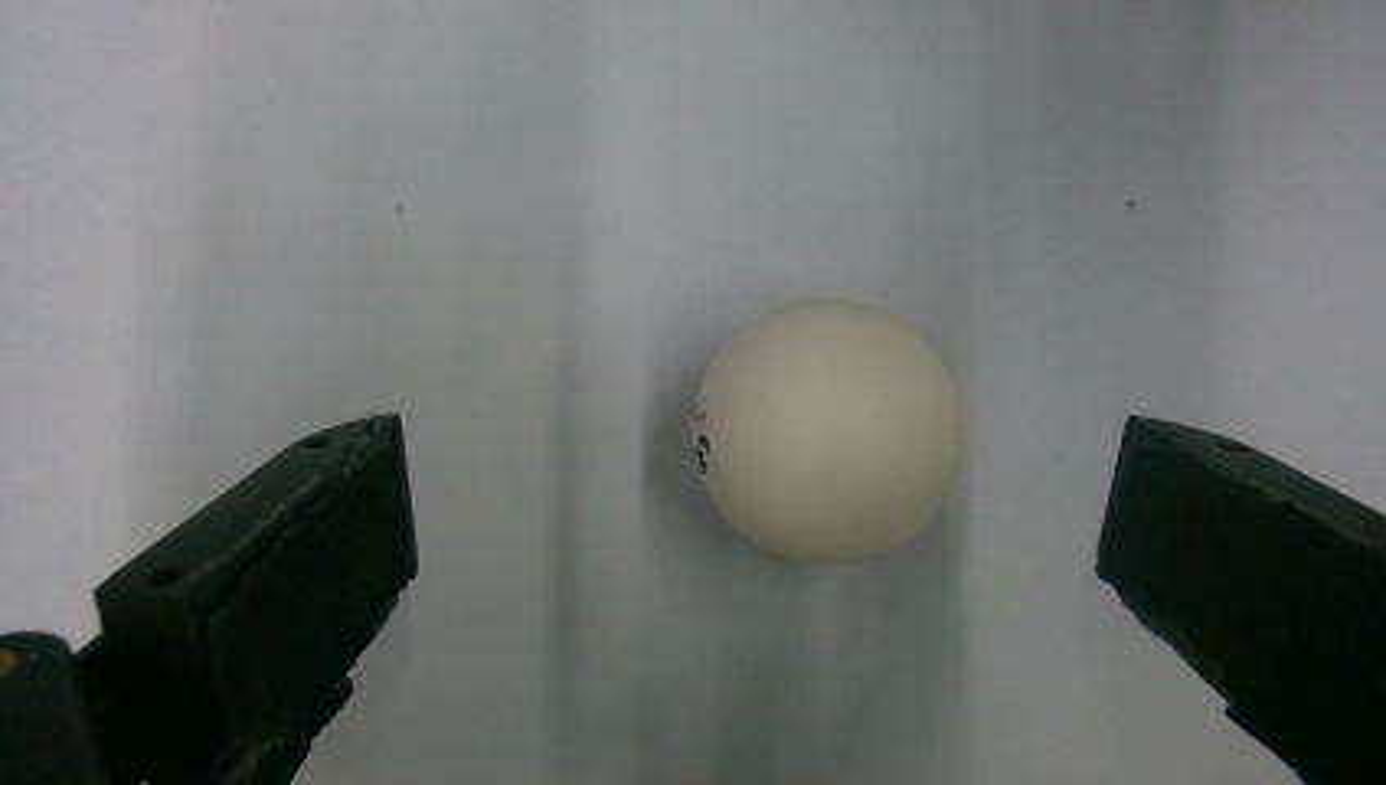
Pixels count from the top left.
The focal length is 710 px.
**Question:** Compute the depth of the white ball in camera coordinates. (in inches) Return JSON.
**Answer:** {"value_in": 4}

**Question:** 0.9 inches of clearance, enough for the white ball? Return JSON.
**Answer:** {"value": false}

